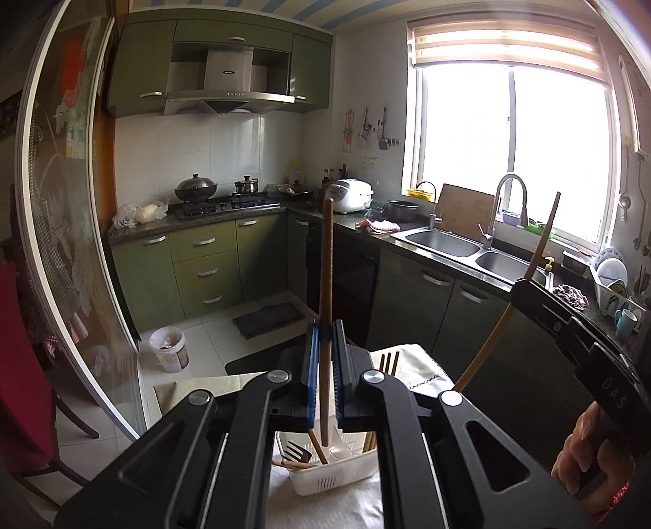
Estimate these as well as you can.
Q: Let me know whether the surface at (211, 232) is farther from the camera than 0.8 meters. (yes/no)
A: Yes.
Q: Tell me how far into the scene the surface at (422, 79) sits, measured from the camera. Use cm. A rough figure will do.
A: 131 centimeters.
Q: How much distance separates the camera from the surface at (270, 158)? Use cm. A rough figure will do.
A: 210 centimeters.
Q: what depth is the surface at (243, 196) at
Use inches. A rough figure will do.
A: 73 inches.
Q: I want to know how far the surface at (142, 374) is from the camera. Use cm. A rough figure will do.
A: 115 centimeters.
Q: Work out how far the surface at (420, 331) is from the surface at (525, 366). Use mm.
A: 528 millimeters.
